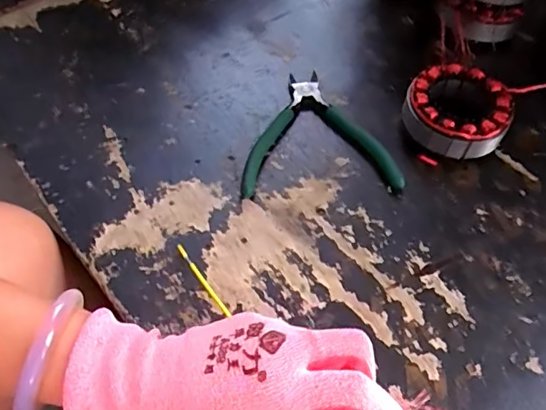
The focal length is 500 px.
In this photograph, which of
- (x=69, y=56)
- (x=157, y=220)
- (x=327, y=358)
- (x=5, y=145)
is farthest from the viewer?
(x=69, y=56)

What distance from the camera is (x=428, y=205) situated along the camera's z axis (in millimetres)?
412

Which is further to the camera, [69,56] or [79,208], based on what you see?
[69,56]

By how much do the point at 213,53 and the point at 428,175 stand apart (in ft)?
0.791

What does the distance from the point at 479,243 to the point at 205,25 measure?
1.133ft

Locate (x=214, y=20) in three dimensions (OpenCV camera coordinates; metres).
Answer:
(-0.061, -0.194, 0.528)

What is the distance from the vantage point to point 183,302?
357 mm

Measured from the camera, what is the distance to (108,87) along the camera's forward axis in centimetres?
47.4

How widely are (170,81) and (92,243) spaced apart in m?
0.182

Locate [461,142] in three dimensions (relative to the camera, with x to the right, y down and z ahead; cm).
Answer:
(15.4, -5.1, 41.1)

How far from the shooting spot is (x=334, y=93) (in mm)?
483

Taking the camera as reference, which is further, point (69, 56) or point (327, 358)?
point (69, 56)

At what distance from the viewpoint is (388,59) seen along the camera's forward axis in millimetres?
500

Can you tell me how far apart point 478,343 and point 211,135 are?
0.887 ft

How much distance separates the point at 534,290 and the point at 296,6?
1.214ft

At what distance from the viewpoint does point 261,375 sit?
0.231 meters

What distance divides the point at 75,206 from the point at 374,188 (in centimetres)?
24.3

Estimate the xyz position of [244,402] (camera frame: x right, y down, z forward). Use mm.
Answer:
(-13, 89, 227)

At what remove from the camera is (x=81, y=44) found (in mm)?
495

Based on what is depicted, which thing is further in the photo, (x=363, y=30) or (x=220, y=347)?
(x=363, y=30)

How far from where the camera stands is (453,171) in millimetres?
432

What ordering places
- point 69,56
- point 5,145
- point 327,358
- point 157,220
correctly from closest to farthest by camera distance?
1. point 327,358
2. point 157,220
3. point 5,145
4. point 69,56

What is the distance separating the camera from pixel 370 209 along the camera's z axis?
1.323ft
